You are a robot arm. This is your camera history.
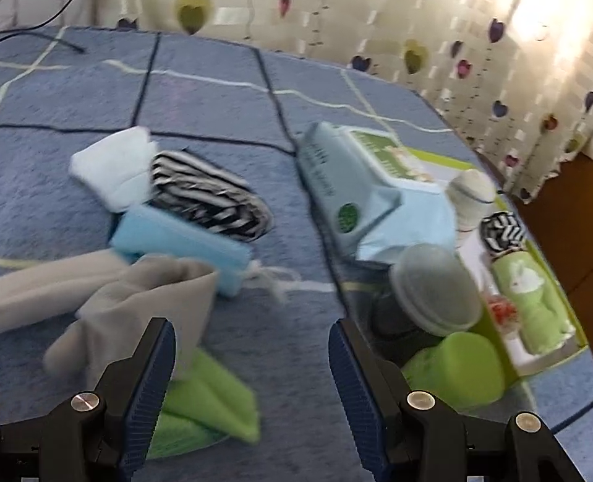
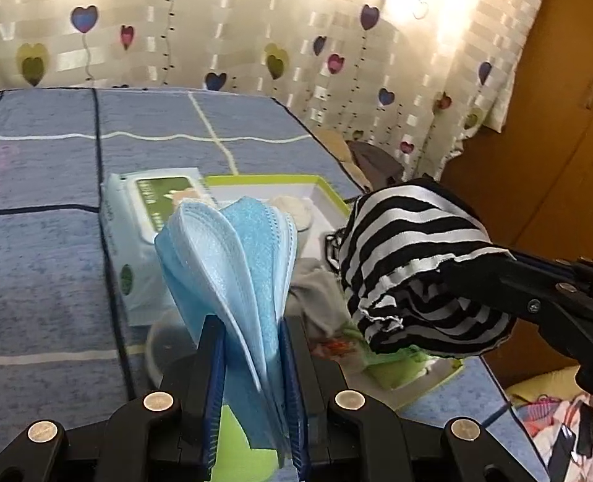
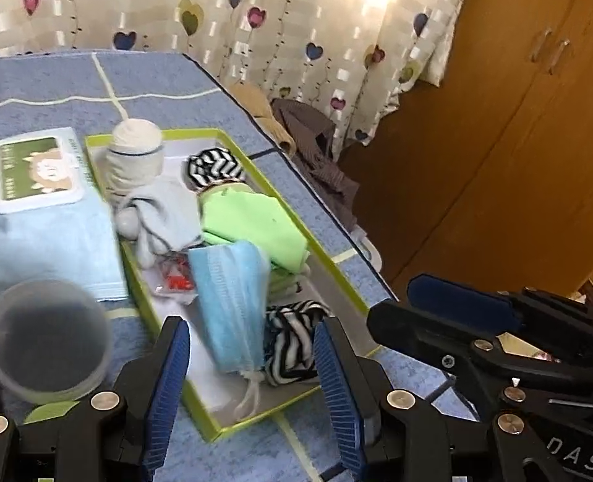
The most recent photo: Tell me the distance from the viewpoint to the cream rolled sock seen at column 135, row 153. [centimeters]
26.1 centimetres
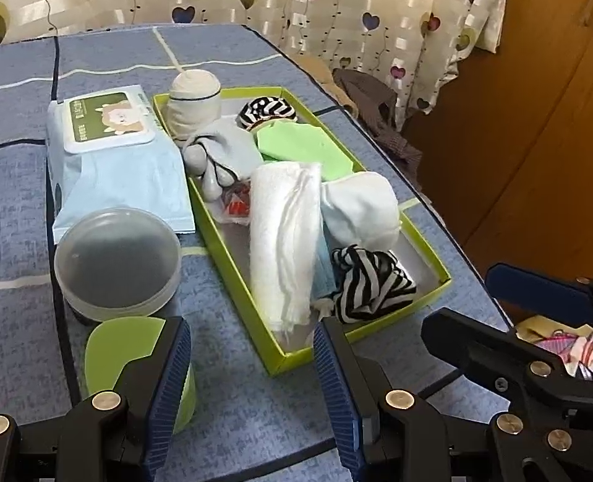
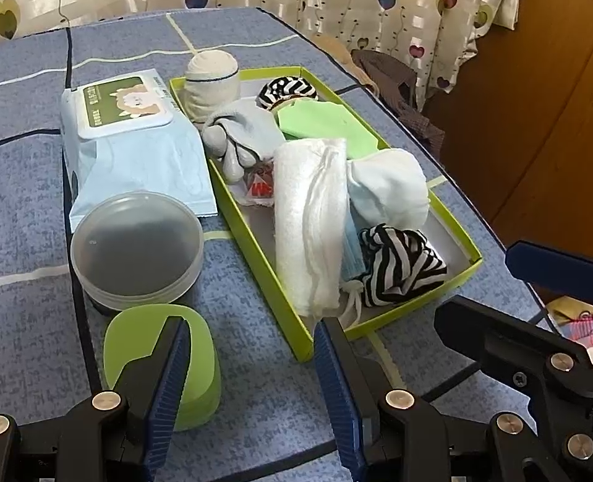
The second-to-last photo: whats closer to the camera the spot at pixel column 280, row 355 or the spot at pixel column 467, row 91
The spot at pixel column 280, row 355
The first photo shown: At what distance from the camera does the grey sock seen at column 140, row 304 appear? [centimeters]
16.3 centimetres
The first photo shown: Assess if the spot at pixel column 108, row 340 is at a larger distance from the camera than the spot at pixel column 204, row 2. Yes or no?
No
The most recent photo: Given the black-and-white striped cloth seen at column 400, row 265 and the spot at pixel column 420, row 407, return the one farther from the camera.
The black-and-white striped cloth seen at column 400, row 265
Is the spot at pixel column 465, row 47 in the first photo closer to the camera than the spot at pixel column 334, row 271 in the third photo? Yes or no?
No
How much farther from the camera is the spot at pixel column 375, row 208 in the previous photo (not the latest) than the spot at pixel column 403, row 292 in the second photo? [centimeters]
11.4 centimetres
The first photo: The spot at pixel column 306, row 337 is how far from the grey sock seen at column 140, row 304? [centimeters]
11.8 centimetres
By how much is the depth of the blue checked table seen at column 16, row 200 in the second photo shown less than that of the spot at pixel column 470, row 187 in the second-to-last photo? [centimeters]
72.2 centimetres
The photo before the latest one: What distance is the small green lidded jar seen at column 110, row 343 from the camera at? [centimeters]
15.2 centimetres
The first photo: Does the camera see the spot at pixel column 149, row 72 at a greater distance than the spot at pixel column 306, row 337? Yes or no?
Yes
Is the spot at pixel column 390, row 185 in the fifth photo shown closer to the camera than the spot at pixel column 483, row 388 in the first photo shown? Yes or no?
No
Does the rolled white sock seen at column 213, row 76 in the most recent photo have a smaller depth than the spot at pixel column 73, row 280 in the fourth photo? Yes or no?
No
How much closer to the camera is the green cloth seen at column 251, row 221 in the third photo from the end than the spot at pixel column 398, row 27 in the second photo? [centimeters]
51.2 centimetres
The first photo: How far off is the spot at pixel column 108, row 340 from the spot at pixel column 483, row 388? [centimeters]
20.0 centimetres
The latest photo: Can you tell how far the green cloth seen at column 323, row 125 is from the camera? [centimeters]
29.6 centimetres
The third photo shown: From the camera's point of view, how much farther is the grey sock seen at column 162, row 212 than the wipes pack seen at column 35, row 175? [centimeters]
4.8 centimetres
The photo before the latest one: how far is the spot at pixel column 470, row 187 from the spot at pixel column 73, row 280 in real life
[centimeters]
107.7 centimetres
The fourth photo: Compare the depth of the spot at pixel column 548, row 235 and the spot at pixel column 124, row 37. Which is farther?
The spot at pixel column 548, row 235
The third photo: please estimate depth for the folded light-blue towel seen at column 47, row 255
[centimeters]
18.9 centimetres
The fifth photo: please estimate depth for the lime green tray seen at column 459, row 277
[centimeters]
24.5 centimetres
